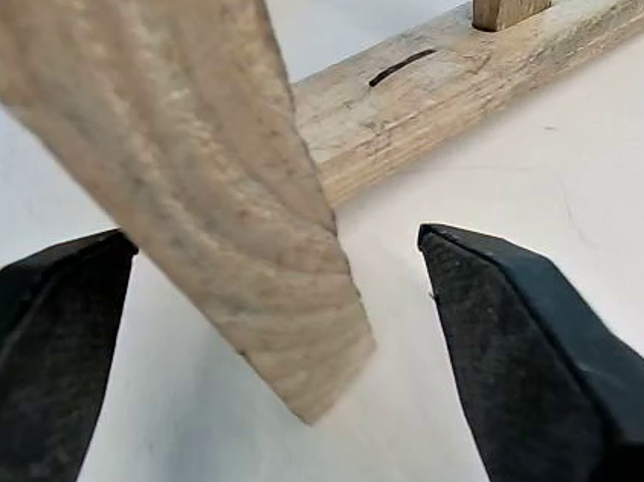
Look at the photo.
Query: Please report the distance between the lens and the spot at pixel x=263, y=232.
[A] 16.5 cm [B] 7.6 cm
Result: B
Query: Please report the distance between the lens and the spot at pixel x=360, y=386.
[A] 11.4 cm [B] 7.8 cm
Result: A
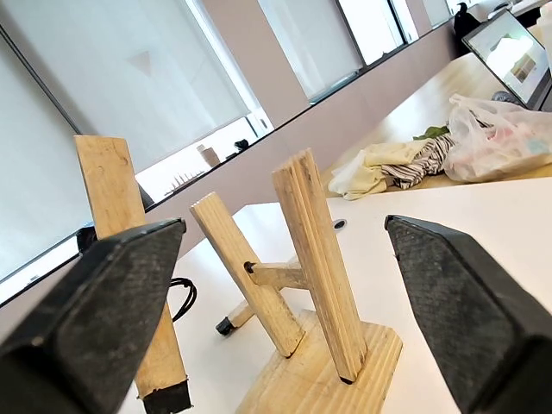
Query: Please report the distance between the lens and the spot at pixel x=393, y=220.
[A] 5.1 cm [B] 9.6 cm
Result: B
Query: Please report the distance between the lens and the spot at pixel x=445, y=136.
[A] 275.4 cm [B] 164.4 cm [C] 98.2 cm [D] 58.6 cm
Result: D
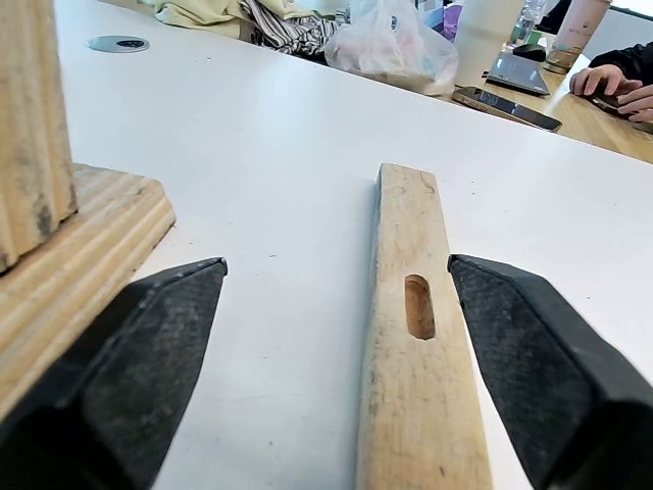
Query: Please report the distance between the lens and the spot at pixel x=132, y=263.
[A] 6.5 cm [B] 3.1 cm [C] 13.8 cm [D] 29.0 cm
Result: C
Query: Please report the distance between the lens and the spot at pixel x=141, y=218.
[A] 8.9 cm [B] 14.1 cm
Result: B
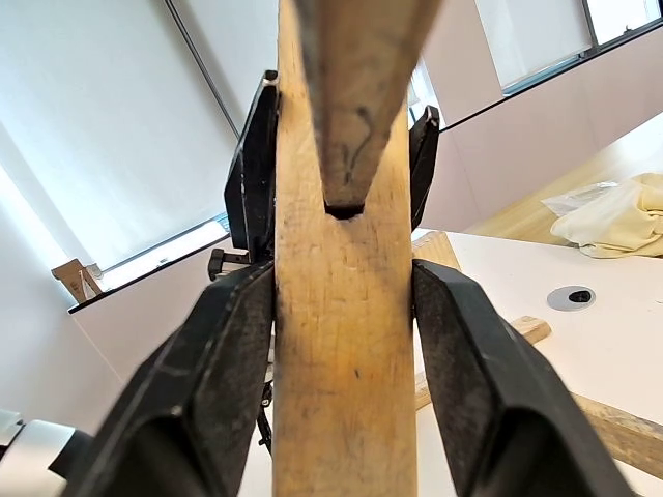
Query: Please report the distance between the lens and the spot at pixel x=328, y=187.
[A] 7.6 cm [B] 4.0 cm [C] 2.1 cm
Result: A
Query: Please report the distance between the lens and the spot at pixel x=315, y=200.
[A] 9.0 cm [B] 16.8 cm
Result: A
